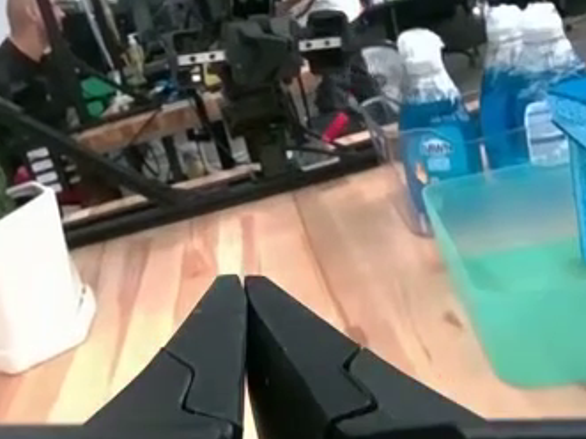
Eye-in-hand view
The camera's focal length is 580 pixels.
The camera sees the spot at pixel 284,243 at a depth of 62 centimetres.
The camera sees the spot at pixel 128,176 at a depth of 74 centimetres.
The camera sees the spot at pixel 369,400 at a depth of 6 centimetres.
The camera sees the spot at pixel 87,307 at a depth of 55 centimetres.
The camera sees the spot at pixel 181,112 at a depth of 171 centimetres.
